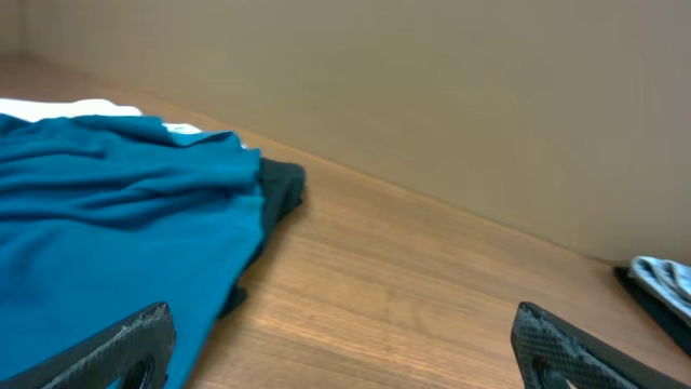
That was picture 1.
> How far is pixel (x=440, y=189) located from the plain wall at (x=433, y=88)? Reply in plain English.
That's roughly 185 mm.
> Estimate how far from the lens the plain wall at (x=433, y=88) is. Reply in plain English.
Its depth is about 547 mm.
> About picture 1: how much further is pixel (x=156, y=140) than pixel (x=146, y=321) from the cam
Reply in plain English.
Around 345 mm, I think.
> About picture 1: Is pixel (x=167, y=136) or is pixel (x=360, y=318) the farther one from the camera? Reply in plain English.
Farther: pixel (x=167, y=136)
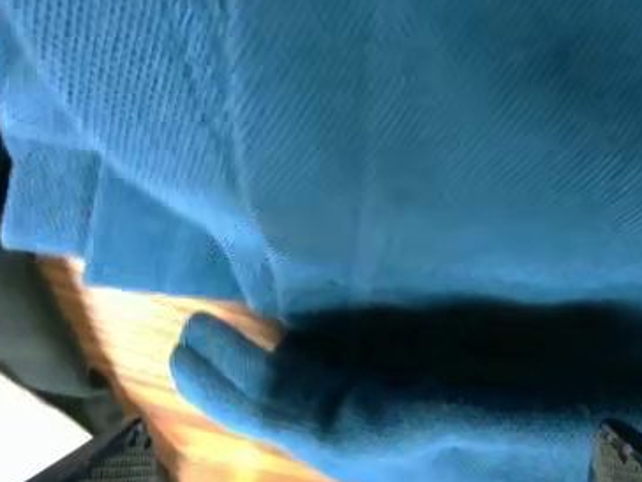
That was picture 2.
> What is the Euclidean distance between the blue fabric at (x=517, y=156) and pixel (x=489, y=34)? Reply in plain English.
It comes to 23 mm.
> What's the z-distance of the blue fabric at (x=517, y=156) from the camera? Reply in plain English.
The depth is 103 mm.
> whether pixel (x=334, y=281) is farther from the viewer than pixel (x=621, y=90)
yes
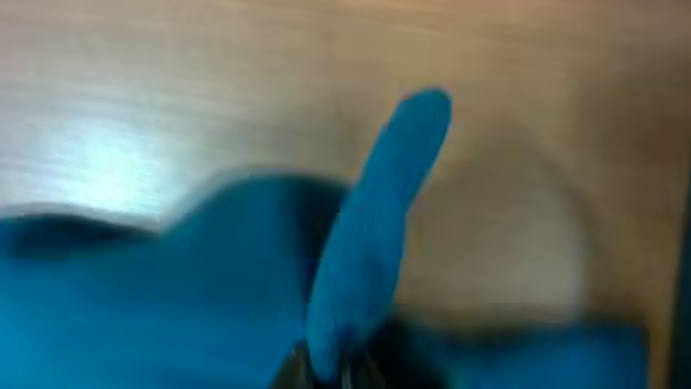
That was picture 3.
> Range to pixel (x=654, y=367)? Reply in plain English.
The camera is 201 mm from pixel (x=654, y=367).
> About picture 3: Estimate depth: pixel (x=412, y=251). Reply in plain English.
It's roughly 219 mm from the lens.
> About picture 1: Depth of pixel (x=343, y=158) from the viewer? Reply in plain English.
It's about 624 mm away.
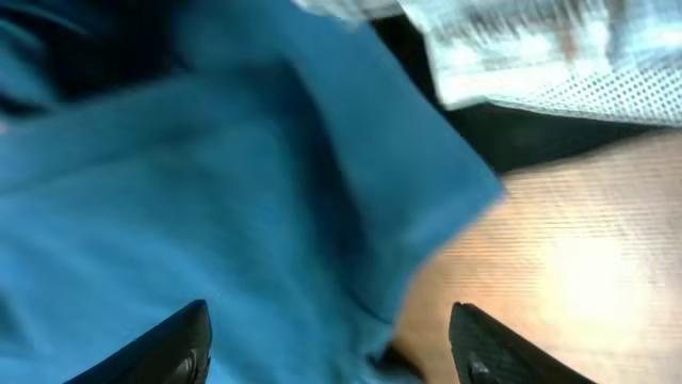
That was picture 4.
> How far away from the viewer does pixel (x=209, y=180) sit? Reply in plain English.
It's about 152 mm away.
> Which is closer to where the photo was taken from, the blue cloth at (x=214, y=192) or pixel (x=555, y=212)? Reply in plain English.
The nearer one is pixel (x=555, y=212).
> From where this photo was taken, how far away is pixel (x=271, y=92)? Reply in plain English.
Looks like 132 mm.
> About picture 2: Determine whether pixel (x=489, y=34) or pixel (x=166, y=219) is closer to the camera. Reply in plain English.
Pixel (x=489, y=34) sits closer.
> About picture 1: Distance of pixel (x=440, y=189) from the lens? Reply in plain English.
Pixel (x=440, y=189) sits about 639 mm away.
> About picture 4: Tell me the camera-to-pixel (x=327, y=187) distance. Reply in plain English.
Around 144 mm.
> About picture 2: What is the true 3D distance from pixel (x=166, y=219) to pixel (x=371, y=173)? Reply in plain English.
Approximately 56 mm.
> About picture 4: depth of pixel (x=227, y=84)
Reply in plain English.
134 mm from the camera.
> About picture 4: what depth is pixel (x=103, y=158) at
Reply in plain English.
156 mm, roughly.
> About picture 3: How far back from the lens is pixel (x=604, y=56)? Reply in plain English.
About 215 mm.
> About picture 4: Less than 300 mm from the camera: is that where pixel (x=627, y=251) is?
yes
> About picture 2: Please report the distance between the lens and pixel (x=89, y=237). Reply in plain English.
I'd say 140 mm.
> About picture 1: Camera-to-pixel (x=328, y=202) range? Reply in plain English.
Roughly 506 mm.
